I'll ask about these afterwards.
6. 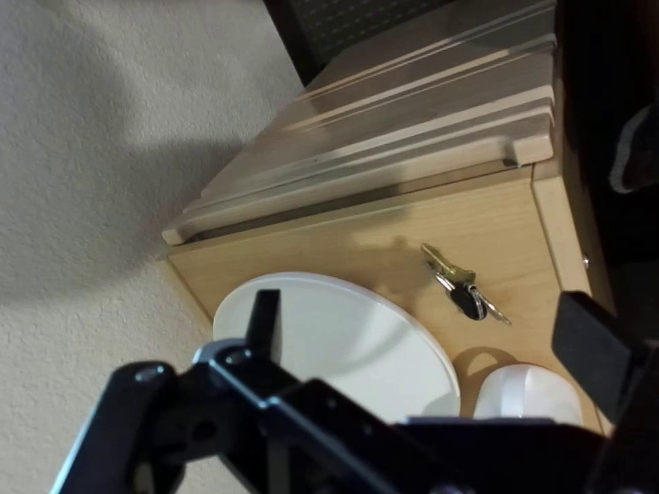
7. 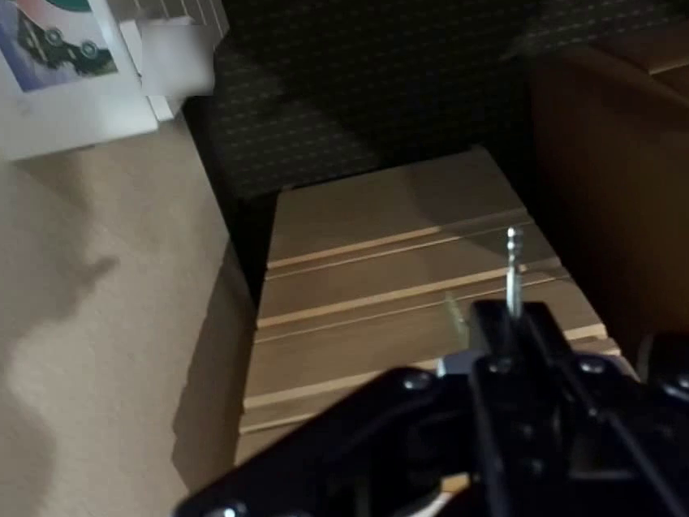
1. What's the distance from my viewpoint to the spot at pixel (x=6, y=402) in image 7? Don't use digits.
four hundred seventy-five millimetres
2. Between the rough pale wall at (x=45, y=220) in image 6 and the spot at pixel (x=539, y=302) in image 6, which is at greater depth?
the rough pale wall at (x=45, y=220) in image 6
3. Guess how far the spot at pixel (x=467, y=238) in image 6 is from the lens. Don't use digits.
three hundred eighty-two millimetres
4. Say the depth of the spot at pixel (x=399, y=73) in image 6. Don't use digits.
six hundred seventy-four millimetres
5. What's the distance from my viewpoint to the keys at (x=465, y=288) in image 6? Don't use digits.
four hundred one millimetres
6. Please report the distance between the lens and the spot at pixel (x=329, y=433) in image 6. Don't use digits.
eighty-four millimetres
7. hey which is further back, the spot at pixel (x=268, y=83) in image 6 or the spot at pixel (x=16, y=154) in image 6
the spot at pixel (x=268, y=83) in image 6
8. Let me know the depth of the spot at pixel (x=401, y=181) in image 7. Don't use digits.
one thousand one hundred thirty-three millimetres
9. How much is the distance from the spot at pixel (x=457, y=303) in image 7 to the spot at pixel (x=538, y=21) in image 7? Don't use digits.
six hundred fifty-three millimetres
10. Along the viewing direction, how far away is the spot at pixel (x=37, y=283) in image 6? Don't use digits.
five hundred fifty-two millimetres
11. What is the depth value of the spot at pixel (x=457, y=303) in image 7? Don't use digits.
seven hundred thirty-six millimetres
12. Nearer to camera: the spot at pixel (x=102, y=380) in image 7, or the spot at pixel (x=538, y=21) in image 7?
the spot at pixel (x=102, y=380) in image 7
